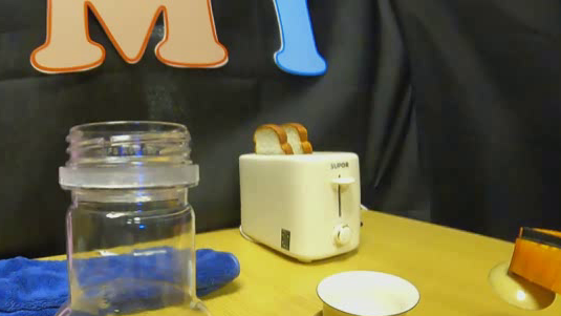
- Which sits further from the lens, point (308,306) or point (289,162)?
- Point (289,162)
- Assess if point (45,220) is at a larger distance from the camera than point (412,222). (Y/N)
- N
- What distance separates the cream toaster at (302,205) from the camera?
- ~52.1 cm
